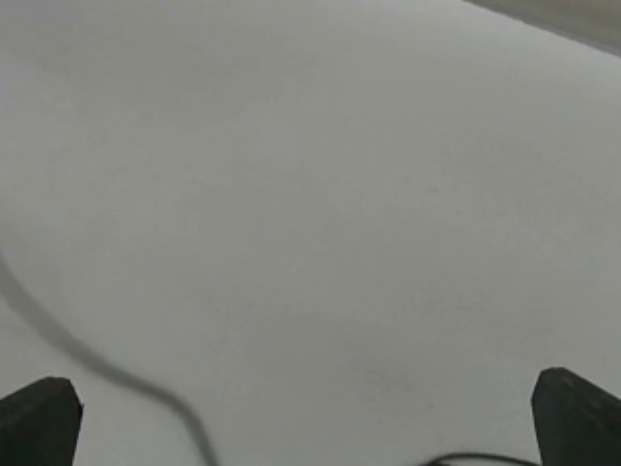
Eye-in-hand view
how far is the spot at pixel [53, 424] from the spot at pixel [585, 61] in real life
approximately 491 millimetres
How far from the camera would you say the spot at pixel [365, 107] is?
approximately 526 millimetres
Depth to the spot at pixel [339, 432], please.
approximately 404 millimetres
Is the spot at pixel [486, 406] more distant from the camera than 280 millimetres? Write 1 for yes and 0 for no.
1
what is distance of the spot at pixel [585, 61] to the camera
approximately 542 millimetres
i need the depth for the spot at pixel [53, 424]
approximately 136 millimetres
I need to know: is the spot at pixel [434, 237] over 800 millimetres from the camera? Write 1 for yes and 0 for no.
0
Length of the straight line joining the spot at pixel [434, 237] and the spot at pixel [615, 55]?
approximately 199 millimetres
